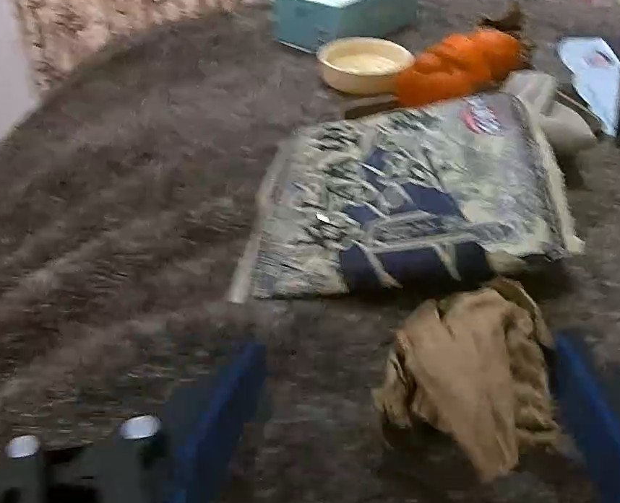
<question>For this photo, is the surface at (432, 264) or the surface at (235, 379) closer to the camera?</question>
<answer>The surface at (235, 379).</answer>
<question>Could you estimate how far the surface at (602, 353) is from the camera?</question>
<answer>4.7 in.</answer>
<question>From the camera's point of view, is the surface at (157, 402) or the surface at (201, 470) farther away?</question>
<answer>The surface at (157, 402).</answer>
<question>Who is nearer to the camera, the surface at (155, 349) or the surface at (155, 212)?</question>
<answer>The surface at (155, 349).</answer>
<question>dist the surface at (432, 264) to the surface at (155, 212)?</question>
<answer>5.0 in.</answer>
